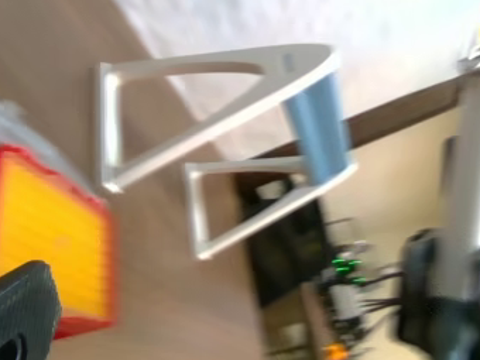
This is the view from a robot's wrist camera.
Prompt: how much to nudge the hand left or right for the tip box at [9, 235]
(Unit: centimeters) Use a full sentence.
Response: Measured sideways from the fingers, the position of the tip box at [9, 235] is 14.2cm left.

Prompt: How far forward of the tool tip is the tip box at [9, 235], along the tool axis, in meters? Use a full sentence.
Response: Looking down the gripper's axis, the fingertips are behind the tip box at [9, 235] by 0.106m.

